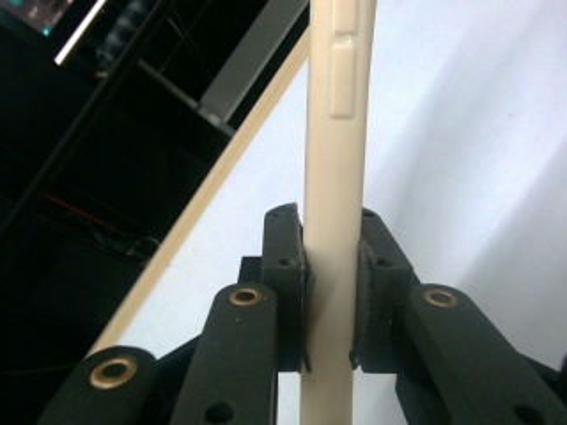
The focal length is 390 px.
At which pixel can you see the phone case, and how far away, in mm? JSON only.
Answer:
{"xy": [337, 160], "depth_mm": 84}

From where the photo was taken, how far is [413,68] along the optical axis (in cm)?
27.3

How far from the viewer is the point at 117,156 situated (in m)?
1.264

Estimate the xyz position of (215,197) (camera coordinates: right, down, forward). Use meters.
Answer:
(-0.070, -0.015, 0.394)

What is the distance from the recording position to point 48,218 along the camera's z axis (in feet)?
4.005

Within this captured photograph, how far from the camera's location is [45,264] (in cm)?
116.4

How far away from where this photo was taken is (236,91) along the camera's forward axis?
5.224 feet

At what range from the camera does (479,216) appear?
0.186m

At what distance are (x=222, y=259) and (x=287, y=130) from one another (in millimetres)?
133

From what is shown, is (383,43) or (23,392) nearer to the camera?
(383,43)

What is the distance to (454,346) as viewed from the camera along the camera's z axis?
0.197 feet

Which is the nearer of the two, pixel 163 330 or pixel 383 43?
pixel 383 43

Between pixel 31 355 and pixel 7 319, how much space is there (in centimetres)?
13.3

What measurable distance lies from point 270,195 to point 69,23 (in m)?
1.302

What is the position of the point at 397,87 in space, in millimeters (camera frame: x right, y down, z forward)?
(82, -90, 276)

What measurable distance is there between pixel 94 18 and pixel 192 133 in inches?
20.15

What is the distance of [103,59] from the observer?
1039 millimetres
